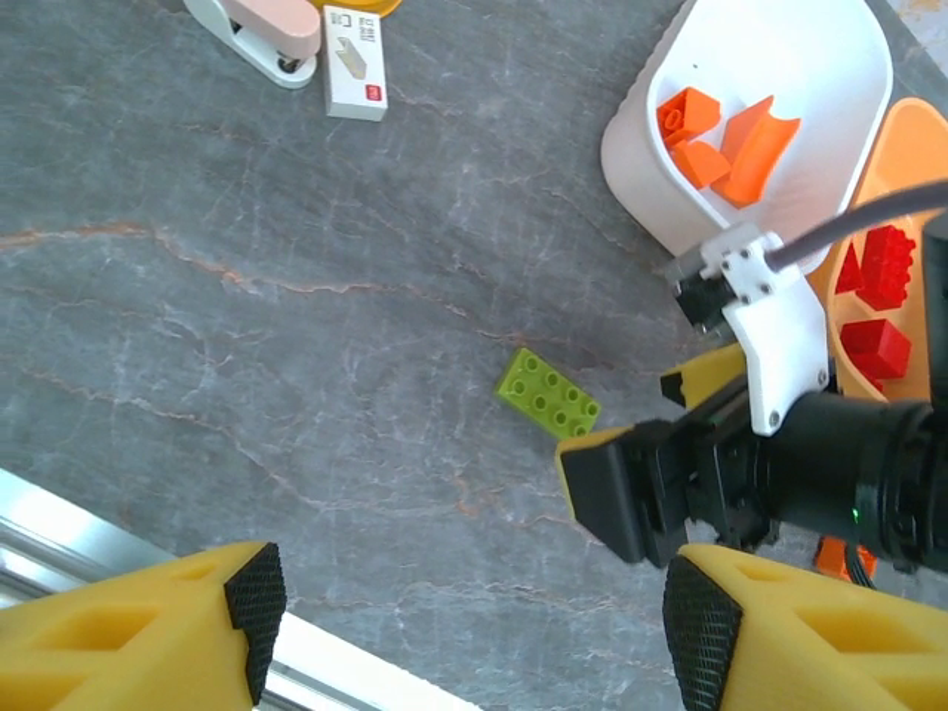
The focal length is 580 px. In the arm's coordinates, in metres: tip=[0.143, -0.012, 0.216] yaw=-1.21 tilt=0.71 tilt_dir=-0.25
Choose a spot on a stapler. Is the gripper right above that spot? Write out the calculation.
Stapler: at (268, 27)
Where the gripper would land: (288, 476)
Error right in the picture ≈ -0.018 m
Error up in the picture ≈ 0.211 m
Picture right, in the arm's axes = (cos(yaw), sin(yaw)) = (cos(-1.21), sin(-1.21)) = (0.353, -0.936)
Picture up, in the arm's axes = (-sin(yaw), cos(yaw)) = (0.936, 0.353)
Move = error right × picture right + error up × picture up = -0.018 × (0.353, -0.936) + 0.211 × (0.936, 0.353) = (0.191, 0.091) m
New position = tip + move = (0.143, -0.012) + (0.191, 0.091) = (0.334, 0.079) m
Distance to move = √(0.191² + 0.091²) = 0.212 m
Lined up (within 0.02 m)? 0.212 ≥ 0.02, so no
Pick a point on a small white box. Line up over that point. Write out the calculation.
Small white box: at (357, 61)
Where the gripper would land: (288, 476)
Error right in the picture ≈ 0.029 m
Error up in the picture ≈ 0.217 m
Picture right, in the arm's axes = (cos(yaw), sin(yaw)) = (cos(-1.21), sin(-1.21)) = (0.353, -0.936)
Picture up, in the arm's axes = (-sin(yaw), cos(yaw)) = (0.936, 0.353)
Move = error right × picture right + error up × picture up = 0.029 × (0.353, -0.936) + 0.217 × (0.936, 0.353) = (0.213, 0.049) m
New position = tip + move = (0.143, -0.012) + (0.213, 0.049) = (0.356, 0.037) m
Distance to move = √(0.213² + 0.049²) = 0.219 m
Lined up already (within 0.02 m)? 0.219 ≥ 0.02, so no
